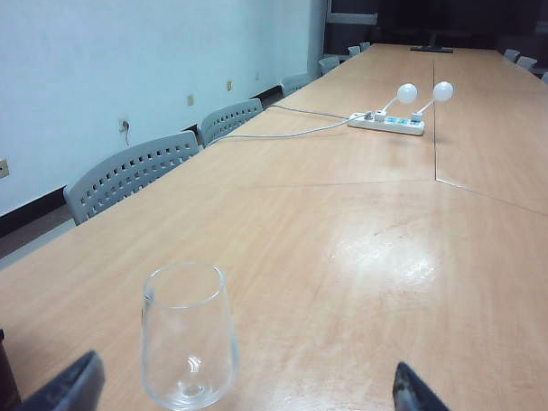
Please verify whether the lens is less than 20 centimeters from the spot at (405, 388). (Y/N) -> Y
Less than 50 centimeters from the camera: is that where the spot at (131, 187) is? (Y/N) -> N
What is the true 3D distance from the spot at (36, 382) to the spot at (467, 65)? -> about 388.2 centimeters
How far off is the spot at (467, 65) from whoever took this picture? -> about 353.4 centimeters
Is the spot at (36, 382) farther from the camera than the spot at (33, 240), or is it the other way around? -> the spot at (33, 240)
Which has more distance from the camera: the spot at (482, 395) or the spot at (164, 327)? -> the spot at (482, 395)
